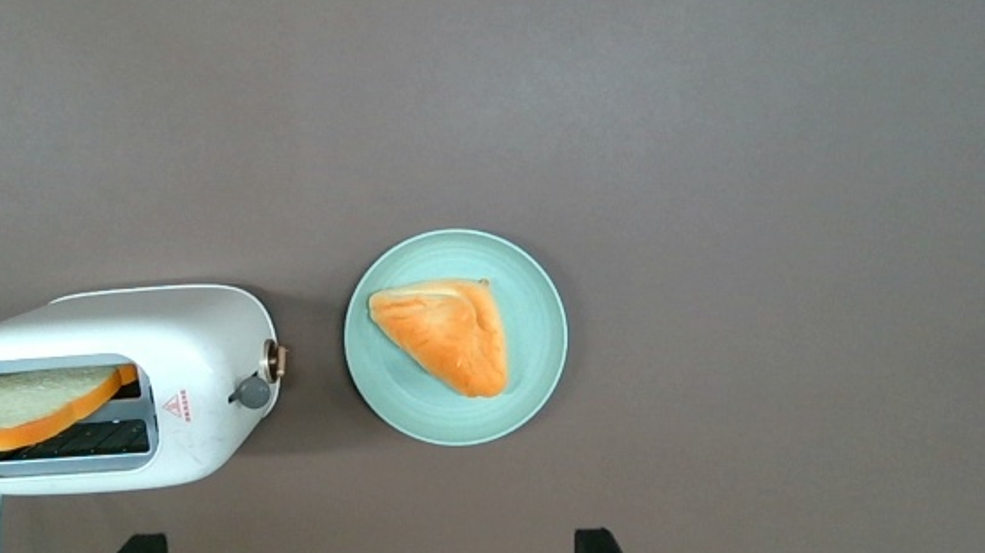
(1) To extend this photo's scene beyond the bread slice @ (27, 405), continuing away from the gripper, should I add canvas on the right or left edge?
Solution: left
(2) A point further along the ray from the toaster @ (209, 352) past the bread slice @ (27, 405) lies on which side of the bread slice @ (27, 405), left or right?
Solution: left
(3) With the camera turning rightward, would whatever is at the centre of the current view leave the shot earlier or later than the toaster @ (209, 352)?
Solution: later
